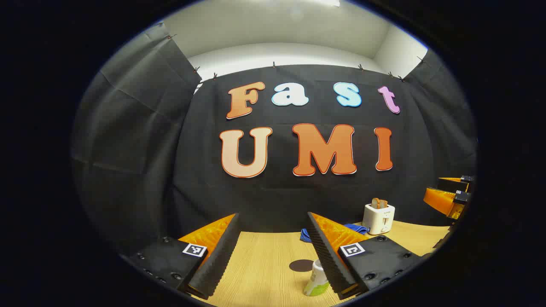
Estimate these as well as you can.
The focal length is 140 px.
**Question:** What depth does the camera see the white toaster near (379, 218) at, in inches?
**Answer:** 17 in

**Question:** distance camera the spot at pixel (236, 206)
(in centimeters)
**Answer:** 68 cm

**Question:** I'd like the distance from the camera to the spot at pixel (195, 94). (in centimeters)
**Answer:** 92 cm

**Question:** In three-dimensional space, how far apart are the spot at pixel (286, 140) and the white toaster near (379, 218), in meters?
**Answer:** 0.68 m

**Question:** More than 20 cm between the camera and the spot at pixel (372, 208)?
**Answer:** yes

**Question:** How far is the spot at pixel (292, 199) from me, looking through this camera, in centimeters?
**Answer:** 67 cm

